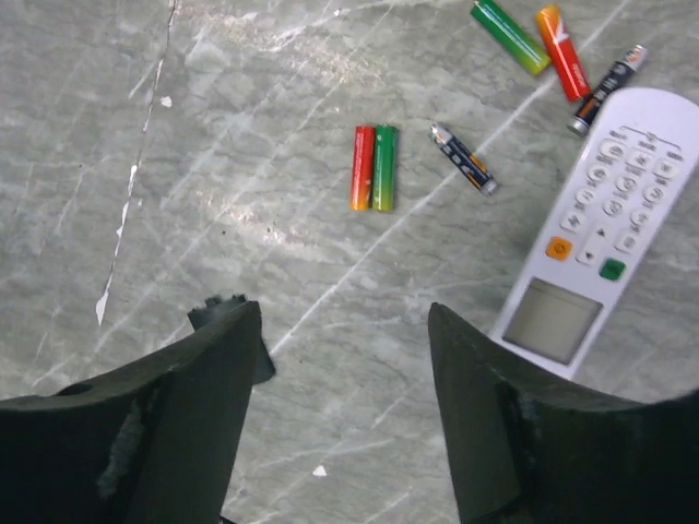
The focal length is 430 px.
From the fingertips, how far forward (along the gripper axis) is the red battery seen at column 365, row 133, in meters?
0.105 meters
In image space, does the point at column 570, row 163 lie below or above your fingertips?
above
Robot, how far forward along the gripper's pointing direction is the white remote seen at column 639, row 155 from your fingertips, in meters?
0.072 meters
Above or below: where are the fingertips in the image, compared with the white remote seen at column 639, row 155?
below
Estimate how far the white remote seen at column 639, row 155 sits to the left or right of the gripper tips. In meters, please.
right 0.127 meters
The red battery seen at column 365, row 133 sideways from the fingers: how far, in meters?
right 0.008 meters
